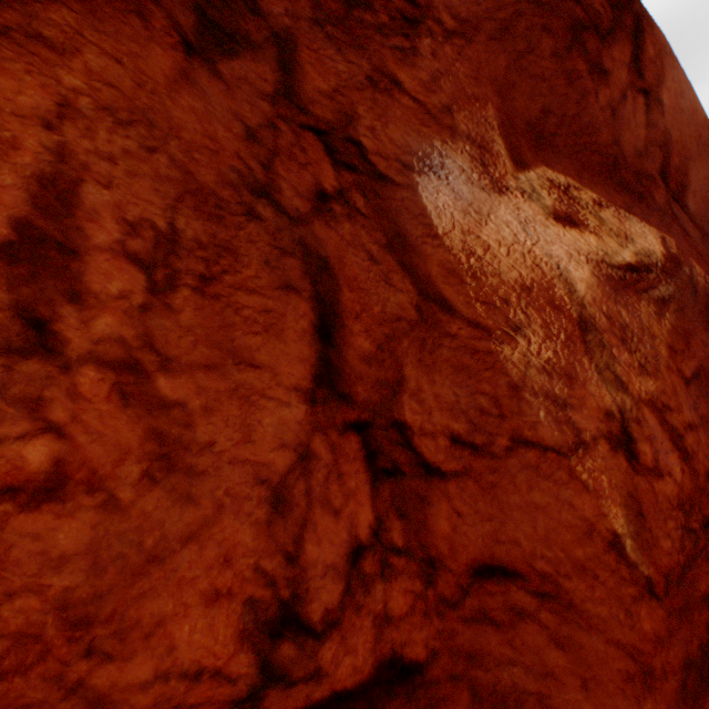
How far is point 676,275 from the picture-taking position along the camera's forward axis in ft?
12.6

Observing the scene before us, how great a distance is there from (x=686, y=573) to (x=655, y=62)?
6488mm

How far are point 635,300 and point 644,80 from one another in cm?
381

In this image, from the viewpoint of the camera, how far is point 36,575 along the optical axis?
1.25 metres

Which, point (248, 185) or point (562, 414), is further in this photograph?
point (562, 414)

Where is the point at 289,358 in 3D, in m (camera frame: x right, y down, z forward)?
(-0.37, 0.02, 2.02)

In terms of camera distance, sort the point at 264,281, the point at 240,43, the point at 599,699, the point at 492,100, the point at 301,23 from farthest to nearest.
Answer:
the point at 492,100 → the point at 301,23 → the point at 240,43 → the point at 599,699 → the point at 264,281

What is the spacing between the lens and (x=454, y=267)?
2.99 metres

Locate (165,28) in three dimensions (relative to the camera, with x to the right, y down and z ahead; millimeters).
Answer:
(-1254, -2166, 2354)

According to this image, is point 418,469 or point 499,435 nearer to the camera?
point 418,469

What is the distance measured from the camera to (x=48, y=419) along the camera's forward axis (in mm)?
1298

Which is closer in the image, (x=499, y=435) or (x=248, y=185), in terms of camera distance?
(x=248, y=185)

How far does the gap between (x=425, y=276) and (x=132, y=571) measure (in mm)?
2568

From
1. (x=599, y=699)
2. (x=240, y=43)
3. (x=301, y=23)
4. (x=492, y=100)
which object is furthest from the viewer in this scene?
(x=492, y=100)

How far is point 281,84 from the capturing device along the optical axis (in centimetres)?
299

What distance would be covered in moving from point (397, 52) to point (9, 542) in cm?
480

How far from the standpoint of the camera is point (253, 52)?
293 cm

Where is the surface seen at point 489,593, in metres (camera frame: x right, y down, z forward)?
(0.96, 1.71, 2.54)

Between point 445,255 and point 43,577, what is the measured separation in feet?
9.97

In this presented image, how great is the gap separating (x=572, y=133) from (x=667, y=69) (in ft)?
8.07

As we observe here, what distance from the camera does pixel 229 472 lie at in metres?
1.70

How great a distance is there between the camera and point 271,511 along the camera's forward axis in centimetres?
179

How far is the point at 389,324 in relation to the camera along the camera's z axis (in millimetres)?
2537
